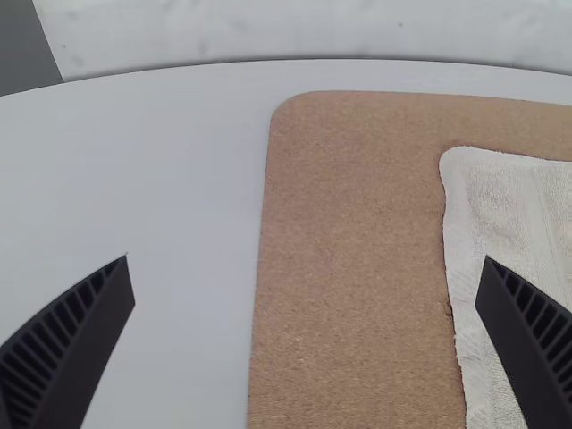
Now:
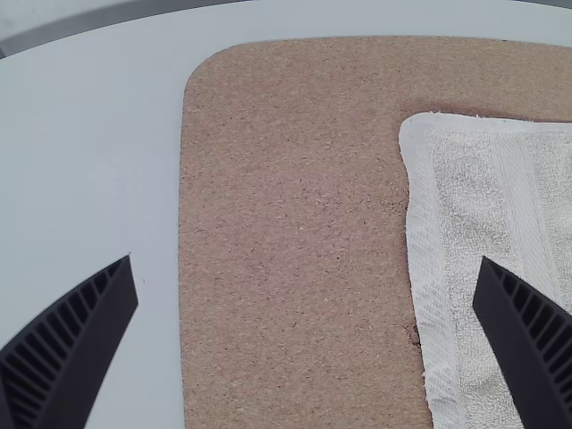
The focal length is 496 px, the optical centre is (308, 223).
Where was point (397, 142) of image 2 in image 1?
[437, 168]
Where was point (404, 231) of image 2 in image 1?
[441, 231]
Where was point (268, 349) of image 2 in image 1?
[329, 312]
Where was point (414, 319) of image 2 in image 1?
[447, 296]
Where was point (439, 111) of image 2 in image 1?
[470, 146]
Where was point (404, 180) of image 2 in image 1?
[442, 195]
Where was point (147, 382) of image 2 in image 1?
[220, 335]
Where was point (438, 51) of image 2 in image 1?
[470, 106]
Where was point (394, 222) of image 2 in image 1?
[434, 225]
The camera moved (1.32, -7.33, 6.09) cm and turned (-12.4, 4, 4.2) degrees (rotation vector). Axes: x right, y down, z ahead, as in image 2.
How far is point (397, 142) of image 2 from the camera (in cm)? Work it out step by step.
In image 1: (437, 168)
Lens distortion: small
With the camera's turn undone = (437, 168) rotated by (12.4, -4, -4.2) degrees = (398, 48)
Shift in y = 48 - 142 = -94 px
Pixels from centre = 48 - 223 = -175 px
Depth = (focal length * move down - pixels from centre * move ahead) / shift = (496 * (-7.33) - (-175) * 6.09) / (-94) = (-3635.68 - (-1065.75)) / (-94) = -2569.93 / (-94) = 27.3 cm
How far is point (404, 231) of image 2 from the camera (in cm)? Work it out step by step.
In image 1: (441, 231)
Lens distortion: small
With the camera's turn undone = (441, 231) rotated by (12.4, -4, -4.2) degrees = (403, 114)
Shift in y = 114 - 231 = -117 px
Pixels from centre = 114 - 223 = -109 px
Depth = (focal length * move down - pixels from centre * move ahead) / shift = (496 * (-7.33) - (-109) * 6.09) / (-117) = (-3635.68 - (-663.81)) / (-117) = -2971.87 / (-117) = 25.4 cm
